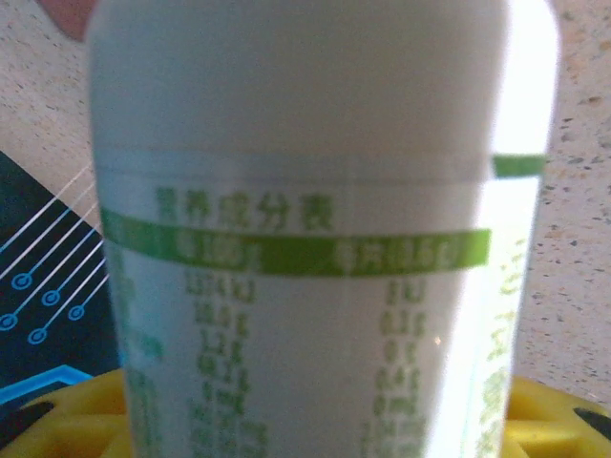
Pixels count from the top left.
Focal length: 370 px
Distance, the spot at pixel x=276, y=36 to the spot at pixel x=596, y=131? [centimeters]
8.4 cm
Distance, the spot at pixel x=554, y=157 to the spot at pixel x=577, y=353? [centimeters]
11.7 cm
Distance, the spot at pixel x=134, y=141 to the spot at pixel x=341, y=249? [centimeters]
2.8 cm
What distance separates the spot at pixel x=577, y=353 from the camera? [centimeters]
16.4 cm
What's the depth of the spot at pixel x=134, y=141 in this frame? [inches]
1.7 in
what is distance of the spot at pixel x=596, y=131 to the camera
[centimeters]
8.4 cm
